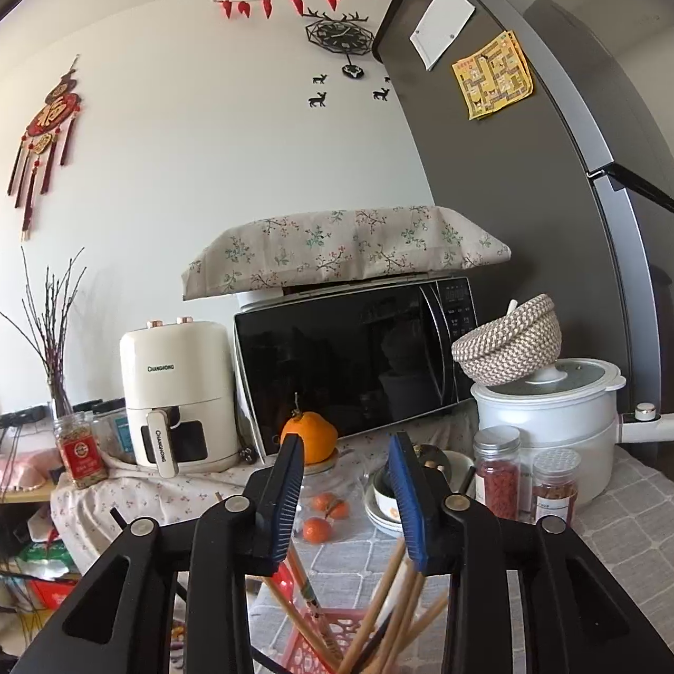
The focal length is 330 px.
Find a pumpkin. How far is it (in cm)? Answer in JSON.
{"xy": [318, 434], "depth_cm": 42.2}
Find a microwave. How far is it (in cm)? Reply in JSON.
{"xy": [362, 353], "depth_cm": 55.2}
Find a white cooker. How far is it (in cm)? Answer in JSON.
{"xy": [561, 406], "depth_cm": 31.4}
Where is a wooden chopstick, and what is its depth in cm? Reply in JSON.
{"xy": [306, 589], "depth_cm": 18.6}
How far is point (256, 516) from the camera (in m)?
0.074
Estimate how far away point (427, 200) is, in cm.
91.0
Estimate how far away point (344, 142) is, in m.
0.859
